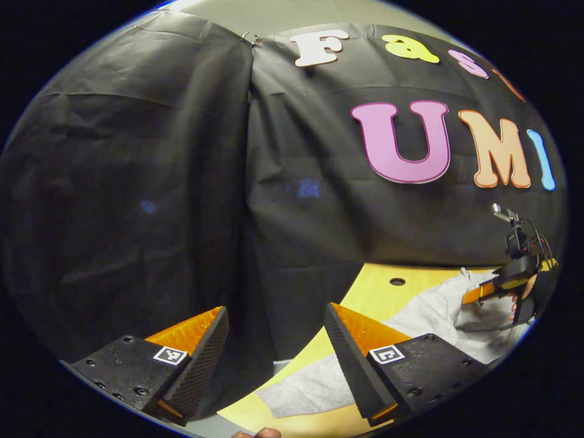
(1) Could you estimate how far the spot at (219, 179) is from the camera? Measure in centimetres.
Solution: 49.0 cm
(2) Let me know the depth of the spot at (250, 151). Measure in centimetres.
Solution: 64.4 cm
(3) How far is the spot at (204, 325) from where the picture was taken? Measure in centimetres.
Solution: 9.9 cm
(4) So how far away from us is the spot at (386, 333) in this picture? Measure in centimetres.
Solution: 8.7 cm
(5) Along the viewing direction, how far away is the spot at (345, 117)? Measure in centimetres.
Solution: 56.2 cm
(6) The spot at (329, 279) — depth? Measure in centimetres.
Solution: 69.3 cm
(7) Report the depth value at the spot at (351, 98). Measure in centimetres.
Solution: 53.1 cm
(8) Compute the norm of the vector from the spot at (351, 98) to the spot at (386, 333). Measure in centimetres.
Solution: 72.5 cm
